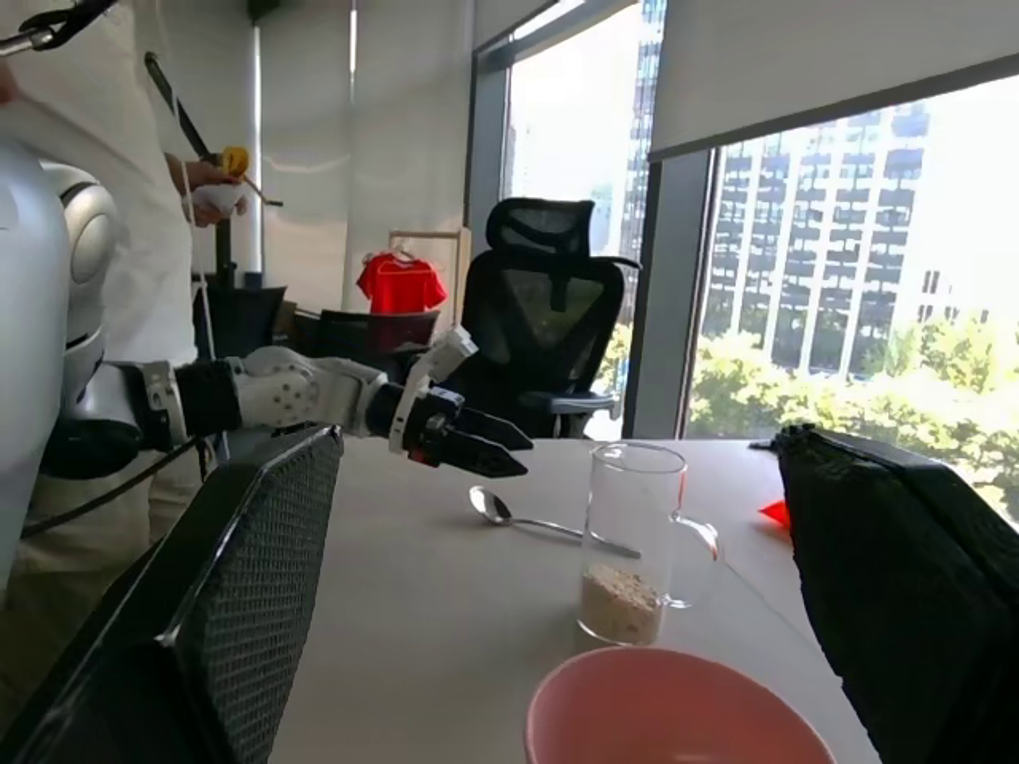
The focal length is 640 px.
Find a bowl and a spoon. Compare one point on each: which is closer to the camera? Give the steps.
Bowl: pixel (616, 704), depth ≈ 33.4 cm
Spoon: pixel (486, 502), depth ≈ 58.3 cm
Depths: 33.4 < 58.3
Answer: bowl
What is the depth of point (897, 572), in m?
0.070
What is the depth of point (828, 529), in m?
0.084
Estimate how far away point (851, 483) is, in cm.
7.9
